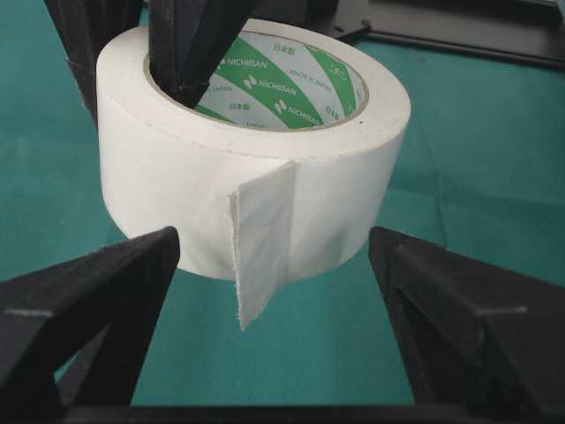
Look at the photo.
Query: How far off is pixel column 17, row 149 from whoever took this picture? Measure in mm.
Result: About 438 mm.
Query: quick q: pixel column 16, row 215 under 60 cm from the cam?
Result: Yes.
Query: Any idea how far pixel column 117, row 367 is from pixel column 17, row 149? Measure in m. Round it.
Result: About 0.37 m.
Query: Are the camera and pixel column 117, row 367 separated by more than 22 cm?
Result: No.
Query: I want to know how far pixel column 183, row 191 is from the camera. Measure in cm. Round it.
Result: About 16 cm.
